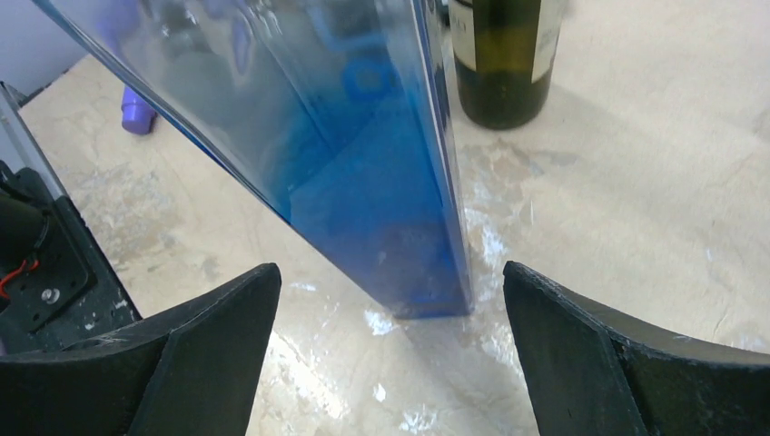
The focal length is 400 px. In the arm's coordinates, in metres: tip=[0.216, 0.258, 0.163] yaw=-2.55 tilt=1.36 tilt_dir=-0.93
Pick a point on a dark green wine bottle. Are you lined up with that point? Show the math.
Dark green wine bottle: at (504, 29)
Spot straight below the gripper: (439, 367)
Gap right in the picture: about 0.067 m
Gap up in the picture: about 0.170 m
Picture right, in the arm's axes = (cos(yaw), sin(yaw)) = (cos(-2.55), sin(-2.55)) = (-0.830, -0.558)
Picture up, in the arm's axes = (-sin(yaw), cos(yaw)) = (0.558, -0.830)
Move = gap right * picture right + gap up * picture up = 0.067 * (-0.830, -0.558) + 0.170 * (0.558, -0.830) = (0.039, -0.178) m
Target = tip + move = (0.216, 0.258) + (0.039, -0.178) = (0.255, 0.080) m
Length of the move = sqrt(0.039^2 + (-0.178)^2) = 0.182 m
Lined up (within 0.02 m)? 0.182 >= 0.02, so no
